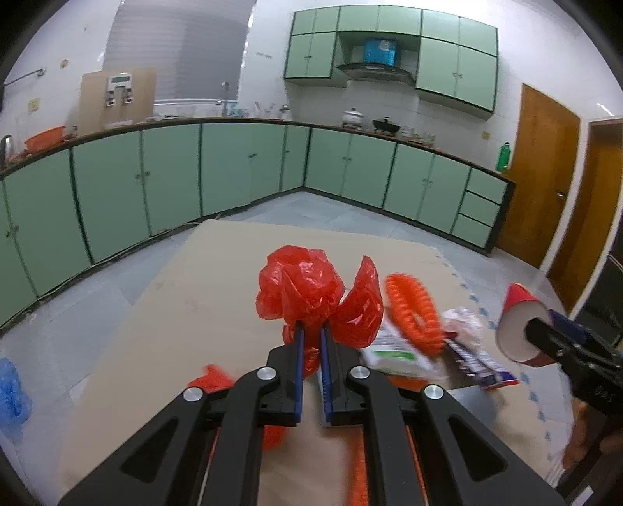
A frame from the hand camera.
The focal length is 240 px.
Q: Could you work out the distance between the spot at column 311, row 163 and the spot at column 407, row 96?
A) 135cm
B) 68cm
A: A
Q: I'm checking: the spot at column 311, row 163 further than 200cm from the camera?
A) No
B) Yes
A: B
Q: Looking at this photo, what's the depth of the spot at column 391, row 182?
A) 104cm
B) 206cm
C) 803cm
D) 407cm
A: B
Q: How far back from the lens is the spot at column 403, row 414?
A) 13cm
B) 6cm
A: B
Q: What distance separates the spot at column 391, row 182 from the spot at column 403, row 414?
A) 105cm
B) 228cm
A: B
